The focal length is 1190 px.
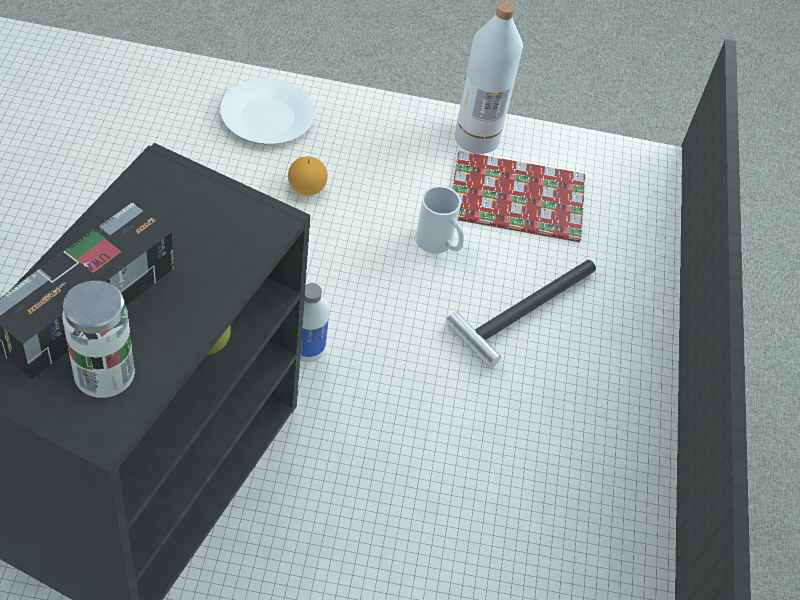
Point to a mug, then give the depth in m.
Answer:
(439, 221), 2.019 m

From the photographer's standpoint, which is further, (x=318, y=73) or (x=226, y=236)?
(x=318, y=73)

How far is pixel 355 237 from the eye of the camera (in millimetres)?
2089

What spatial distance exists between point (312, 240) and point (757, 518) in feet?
4.003

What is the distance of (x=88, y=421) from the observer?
129.4cm

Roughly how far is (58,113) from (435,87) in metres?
1.381

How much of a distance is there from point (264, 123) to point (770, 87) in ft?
6.127

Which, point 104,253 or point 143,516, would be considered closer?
point 104,253

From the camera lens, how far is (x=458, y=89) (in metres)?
3.346

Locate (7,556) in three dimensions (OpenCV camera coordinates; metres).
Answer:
(-0.539, 0.352, 1.634)

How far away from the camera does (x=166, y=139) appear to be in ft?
7.168

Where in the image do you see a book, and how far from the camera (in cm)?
[520,196], 217.9 cm

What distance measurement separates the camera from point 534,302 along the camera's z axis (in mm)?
2013

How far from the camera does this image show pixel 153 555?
59.97 inches

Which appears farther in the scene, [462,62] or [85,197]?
[462,62]

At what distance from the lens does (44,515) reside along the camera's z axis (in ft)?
4.751

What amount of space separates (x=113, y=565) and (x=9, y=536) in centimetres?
19.8

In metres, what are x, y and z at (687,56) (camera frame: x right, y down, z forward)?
(0.855, -0.724, 3.543)

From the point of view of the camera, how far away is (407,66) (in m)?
3.382
